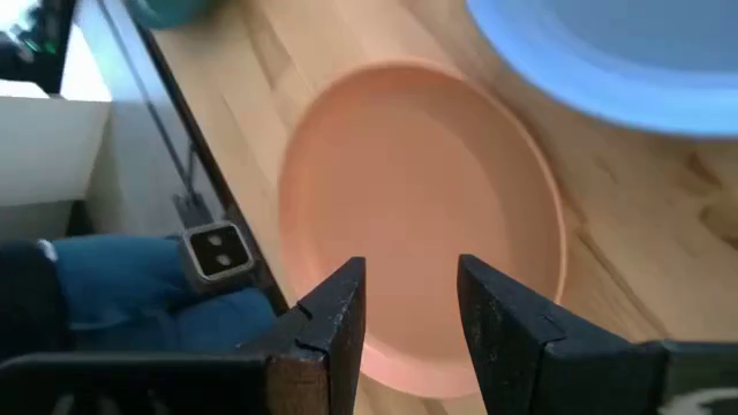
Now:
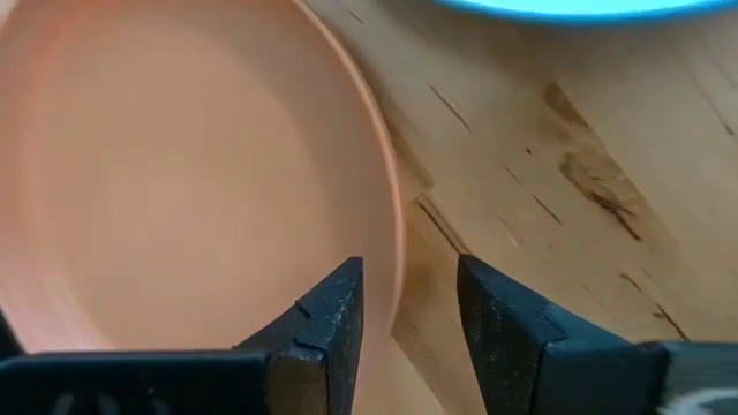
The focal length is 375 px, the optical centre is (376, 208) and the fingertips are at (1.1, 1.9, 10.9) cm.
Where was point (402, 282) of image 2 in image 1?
[561, 290]
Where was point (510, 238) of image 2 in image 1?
[651, 265]
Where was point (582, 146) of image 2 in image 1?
[718, 201]
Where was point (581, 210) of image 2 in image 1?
[716, 249]
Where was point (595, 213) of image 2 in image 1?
[729, 253]
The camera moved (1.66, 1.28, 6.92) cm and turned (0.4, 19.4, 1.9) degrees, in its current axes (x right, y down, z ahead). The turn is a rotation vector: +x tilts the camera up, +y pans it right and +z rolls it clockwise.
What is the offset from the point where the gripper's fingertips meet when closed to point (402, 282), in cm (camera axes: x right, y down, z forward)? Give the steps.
Match in image 1: (561, 290)
Lens distortion: small
Without the rotation = (561, 290) rotated by (-0.4, -19.4, -1.9) degrees = (424, 281)
Parallax in x = 424 - 402 = 22 px
Pixels from centre = 424 - 376 = 48 px
Depth = (focal length * move right - pixels from centre * move ahead) / parallax = (375 * 1.66 - 48 * 6.92) / 22 = (622.5 - 332.16) / 22 = 290.34 / 22 = 13.2 cm
Right of the camera = (x - centre x) * depth / focal length = (402 - 376) * 13.2 / 375 = 0.9 cm
Down from the camera = (y - centre y) * depth / focal length = (282 - 208) * 13.2 / 375 = 2.6 cm
From the fingertips = (right, down, depth) - fingertips = (0.9, 2.6, 13.2) - (1.1, 1.9, 10.9) = (-0.2, 0.7, 2.3) cm
Is that point where the fingertips would close? no
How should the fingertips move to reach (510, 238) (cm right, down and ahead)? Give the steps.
Match in image 1: (651, 265)
Lens distortion: small, but the point shifts too little to triangulate reliably
Depth: about 11.5 cm
Right of the camera = (x - centre x) * depth / focal length = (510 - 376) * 11.5 / 375 = 4.1 cm
Down from the camera = (y - centre y) * depth / focal length = (238 - 208) * 11.5 / 375 = 0.9 cm
From the fingertips = (right, down, depth) - fingertips = (4.1, 0.9, 11.5) - (1.1, 1.9, 10.9) = (3.0, -1.0, 0.6) cm
Is that point where the fingertips would close? maybe
